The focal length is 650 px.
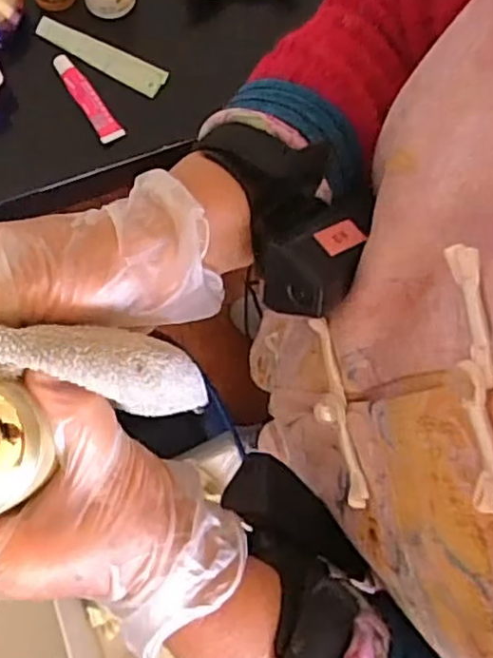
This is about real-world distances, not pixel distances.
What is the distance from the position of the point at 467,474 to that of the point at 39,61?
50.8 centimetres

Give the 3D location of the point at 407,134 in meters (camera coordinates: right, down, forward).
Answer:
(0.066, -0.081, 0.270)

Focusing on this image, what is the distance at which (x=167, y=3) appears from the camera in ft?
1.886

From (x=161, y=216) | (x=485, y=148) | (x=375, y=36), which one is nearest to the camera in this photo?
(x=485, y=148)

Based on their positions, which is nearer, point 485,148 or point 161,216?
point 485,148

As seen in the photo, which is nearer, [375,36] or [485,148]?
[485,148]

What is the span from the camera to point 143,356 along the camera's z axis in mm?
255

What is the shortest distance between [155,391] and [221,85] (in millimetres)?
414

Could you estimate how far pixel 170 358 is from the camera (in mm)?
263

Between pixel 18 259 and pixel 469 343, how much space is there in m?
0.162

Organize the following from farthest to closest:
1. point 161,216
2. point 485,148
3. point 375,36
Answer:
point 375,36 → point 161,216 → point 485,148

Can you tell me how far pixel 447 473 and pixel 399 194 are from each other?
100 mm

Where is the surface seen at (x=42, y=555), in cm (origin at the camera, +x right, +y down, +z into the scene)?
(-7.2, 7.5, 24.3)

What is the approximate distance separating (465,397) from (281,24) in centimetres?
50.8

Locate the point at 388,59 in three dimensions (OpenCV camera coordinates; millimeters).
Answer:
(71, -134, 317)

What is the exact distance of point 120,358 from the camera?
0.815 feet

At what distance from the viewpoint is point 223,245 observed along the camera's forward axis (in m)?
0.291

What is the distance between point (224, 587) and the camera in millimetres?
287

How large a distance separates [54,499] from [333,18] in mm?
262

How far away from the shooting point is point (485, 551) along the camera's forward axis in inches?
9.68

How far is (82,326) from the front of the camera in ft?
0.841

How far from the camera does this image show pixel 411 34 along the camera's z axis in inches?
12.27
